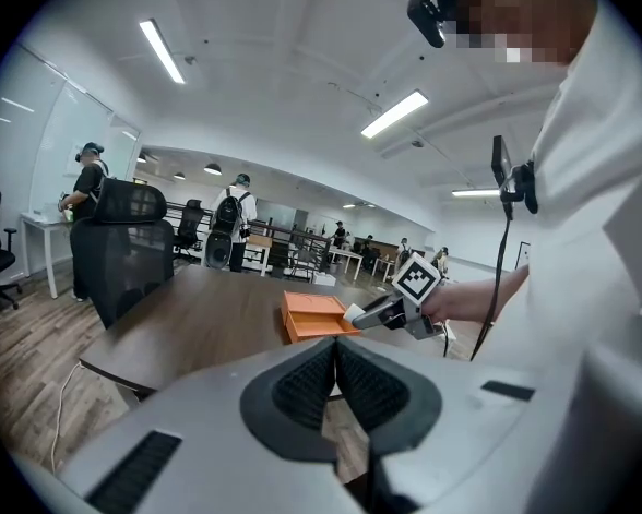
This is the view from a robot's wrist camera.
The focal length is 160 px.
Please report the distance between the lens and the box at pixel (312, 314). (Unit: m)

0.62

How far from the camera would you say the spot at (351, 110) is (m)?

2.29

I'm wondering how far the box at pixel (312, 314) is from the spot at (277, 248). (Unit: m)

3.00

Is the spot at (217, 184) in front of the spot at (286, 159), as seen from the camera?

Nope

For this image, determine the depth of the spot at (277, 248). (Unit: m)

3.46

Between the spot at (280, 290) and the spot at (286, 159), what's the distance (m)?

3.09

